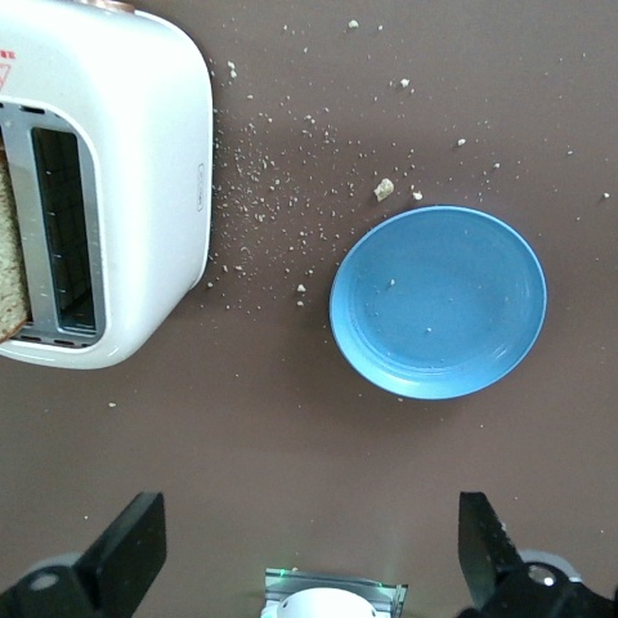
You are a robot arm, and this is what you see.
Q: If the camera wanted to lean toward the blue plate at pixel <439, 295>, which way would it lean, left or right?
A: right
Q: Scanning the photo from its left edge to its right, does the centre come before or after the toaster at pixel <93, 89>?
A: after
